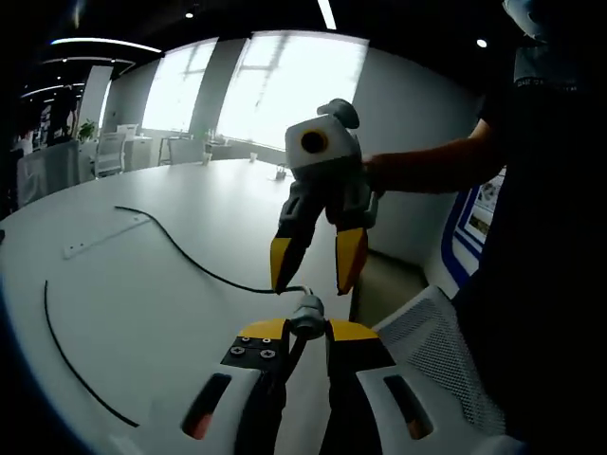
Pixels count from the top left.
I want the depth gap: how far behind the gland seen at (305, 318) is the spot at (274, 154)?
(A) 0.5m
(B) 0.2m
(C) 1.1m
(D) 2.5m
D
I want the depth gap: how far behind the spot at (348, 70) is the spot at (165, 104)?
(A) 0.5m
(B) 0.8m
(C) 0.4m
B
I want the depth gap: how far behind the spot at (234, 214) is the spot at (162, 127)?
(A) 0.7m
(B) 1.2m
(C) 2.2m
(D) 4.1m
C
